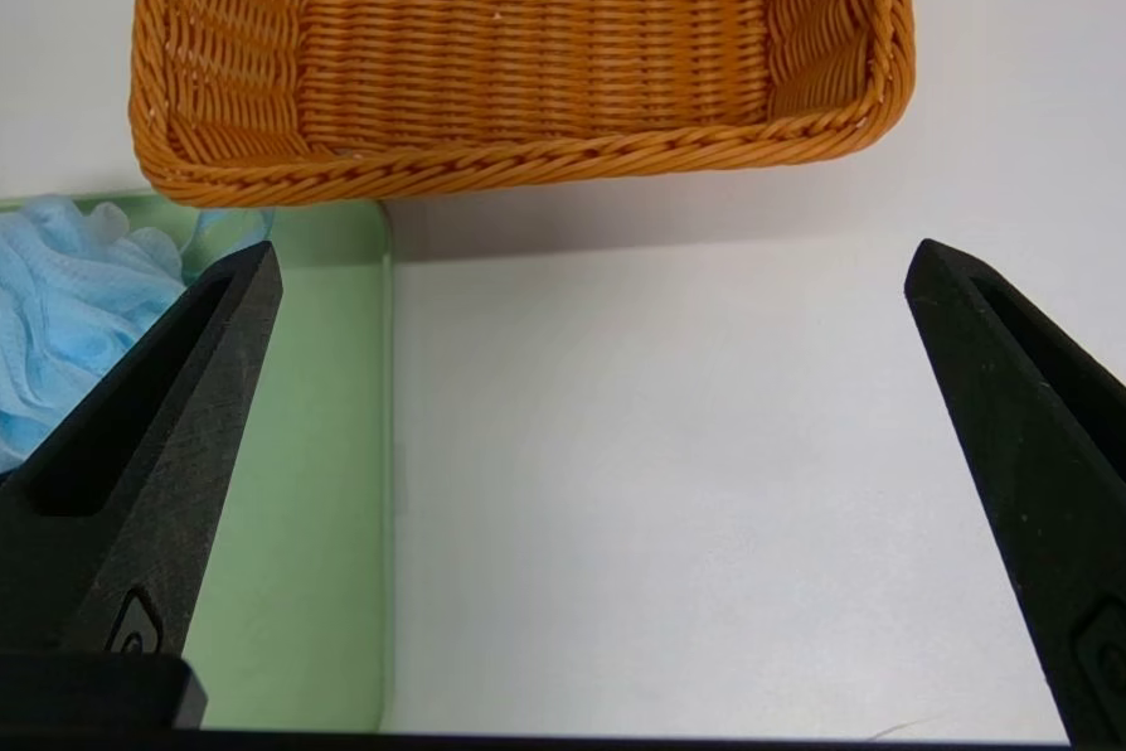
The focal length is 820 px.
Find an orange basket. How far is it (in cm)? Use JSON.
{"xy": [449, 18], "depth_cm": 40.0}
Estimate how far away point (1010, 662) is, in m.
0.32
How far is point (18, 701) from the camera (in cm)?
5.4
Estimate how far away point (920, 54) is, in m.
0.37
